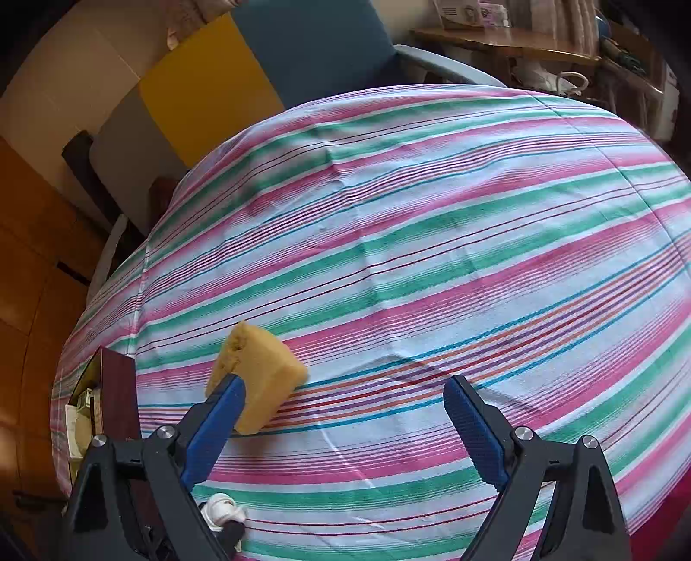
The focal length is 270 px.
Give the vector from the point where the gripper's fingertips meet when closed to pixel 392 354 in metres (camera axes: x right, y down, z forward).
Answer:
(0.031, -0.002, 0.040)

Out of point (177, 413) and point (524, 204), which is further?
point (177, 413)

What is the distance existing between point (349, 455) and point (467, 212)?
0.666 ft

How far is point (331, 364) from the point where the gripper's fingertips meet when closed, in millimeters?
53

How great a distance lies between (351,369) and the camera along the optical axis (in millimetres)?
175

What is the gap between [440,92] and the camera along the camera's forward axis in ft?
0.851

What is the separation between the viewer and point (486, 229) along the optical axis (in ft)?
0.595

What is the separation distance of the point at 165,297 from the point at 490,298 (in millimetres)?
351

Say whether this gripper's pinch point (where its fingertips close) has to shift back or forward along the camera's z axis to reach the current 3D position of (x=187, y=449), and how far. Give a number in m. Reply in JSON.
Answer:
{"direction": "back", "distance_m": 0.068}

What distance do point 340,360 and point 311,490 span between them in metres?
0.095

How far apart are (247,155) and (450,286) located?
277mm

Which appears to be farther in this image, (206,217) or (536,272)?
(206,217)

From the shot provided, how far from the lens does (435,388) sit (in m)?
0.150

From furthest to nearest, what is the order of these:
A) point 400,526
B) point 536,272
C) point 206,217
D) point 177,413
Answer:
point 206,217 > point 177,413 > point 536,272 > point 400,526

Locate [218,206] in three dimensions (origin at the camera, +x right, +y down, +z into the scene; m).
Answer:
(-0.164, -0.124, 0.304)

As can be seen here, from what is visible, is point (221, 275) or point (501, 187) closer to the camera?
point (501, 187)

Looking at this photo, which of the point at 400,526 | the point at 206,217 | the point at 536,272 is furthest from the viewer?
the point at 206,217

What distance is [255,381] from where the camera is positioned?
15.7 cm

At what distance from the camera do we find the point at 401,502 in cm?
12.3

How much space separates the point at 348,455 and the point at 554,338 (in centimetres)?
15.4

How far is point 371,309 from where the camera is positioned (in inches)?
7.44

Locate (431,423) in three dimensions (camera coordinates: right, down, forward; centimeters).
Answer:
(5.3, 7.3, 14.1)

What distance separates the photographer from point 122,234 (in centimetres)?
73.9

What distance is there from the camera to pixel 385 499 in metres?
0.127

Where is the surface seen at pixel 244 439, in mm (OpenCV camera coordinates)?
(-77, 107, 176)

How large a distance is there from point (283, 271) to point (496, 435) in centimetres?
20.9

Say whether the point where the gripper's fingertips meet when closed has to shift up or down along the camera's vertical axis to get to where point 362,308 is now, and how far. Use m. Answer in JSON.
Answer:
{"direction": "up", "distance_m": 0.031}
